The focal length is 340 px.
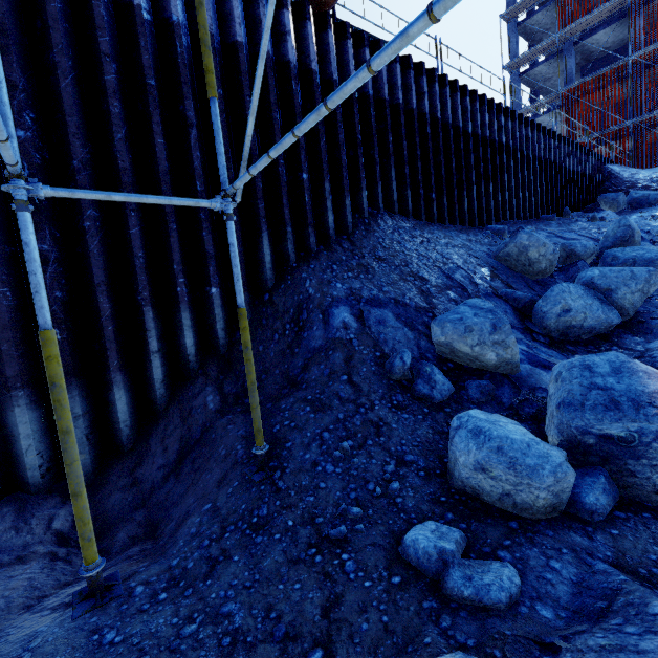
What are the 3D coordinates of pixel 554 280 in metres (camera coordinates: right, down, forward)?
(4.57, -0.98, 6.78)

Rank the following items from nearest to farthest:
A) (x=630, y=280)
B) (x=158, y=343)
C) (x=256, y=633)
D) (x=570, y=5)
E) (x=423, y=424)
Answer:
(x=256, y=633) < (x=423, y=424) < (x=158, y=343) < (x=630, y=280) < (x=570, y=5)

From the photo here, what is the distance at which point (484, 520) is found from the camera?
2.52 m

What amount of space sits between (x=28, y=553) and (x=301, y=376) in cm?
340

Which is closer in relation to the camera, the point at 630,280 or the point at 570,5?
the point at 630,280

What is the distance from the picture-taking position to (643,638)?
4.60ft

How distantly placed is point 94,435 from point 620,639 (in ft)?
17.5

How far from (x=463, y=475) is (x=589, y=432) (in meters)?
0.98

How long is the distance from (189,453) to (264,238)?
359 cm

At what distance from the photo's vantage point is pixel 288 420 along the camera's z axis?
159 inches

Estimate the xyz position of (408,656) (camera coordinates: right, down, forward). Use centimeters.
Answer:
(40, 167, 171)

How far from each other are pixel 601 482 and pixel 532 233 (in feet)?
18.4

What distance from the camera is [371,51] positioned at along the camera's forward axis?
7.53 m

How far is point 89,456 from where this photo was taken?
4.39m

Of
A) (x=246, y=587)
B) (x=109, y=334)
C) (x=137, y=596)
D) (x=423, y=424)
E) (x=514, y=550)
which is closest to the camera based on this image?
(x=514, y=550)

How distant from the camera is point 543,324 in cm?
563

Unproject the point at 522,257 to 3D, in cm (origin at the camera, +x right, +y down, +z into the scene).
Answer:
(398, -147, 690)

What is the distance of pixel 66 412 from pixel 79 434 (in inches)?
92.2

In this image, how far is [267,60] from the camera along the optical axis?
585 centimetres

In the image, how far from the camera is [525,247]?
6.68m

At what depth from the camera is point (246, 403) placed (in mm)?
4781

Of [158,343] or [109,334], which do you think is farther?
[158,343]

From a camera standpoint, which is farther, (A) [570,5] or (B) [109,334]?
(A) [570,5]
